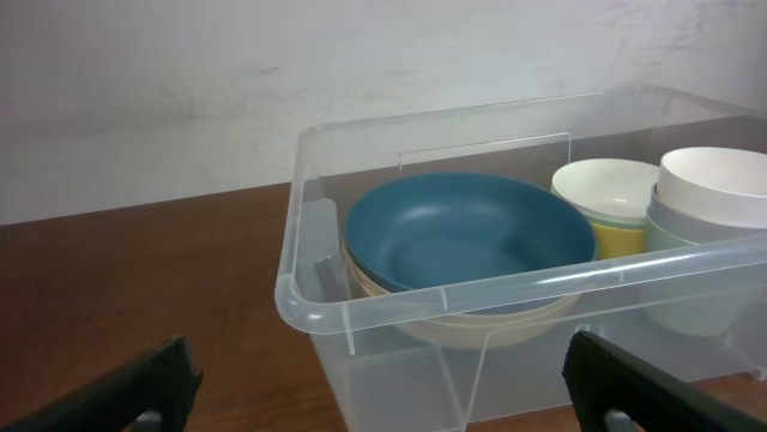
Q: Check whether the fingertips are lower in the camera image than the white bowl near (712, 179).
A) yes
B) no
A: A
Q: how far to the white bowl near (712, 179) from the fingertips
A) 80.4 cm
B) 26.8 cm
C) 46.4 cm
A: B
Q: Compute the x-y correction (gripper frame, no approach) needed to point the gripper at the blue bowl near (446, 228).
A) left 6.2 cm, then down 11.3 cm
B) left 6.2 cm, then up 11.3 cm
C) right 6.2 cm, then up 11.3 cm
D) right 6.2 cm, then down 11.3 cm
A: D
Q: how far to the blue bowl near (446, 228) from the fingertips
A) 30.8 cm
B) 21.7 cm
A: A
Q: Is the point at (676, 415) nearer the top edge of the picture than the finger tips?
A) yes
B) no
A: B
